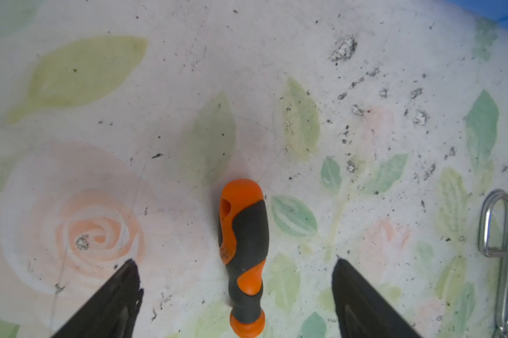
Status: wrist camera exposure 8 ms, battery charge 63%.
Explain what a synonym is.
A synonym is a word that means the same or nearly the same as another word.

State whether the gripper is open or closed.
The gripper is open, with a wide gap between its two fingers.

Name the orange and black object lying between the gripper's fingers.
a screwdriver or tool handle

Which direction and how far sideways to align the fingertips with the screwdriver located at (244, 247)? Reply in plain English.
Roughly 4 mm to the right for the screwdriver located at (244, 247).

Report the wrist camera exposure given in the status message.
8 ms

Would the screwdriver located at (244, 247) remain out ahead of the end effector after it moves 40 mm forward?
no

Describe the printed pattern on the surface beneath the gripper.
faded flowers and leaves

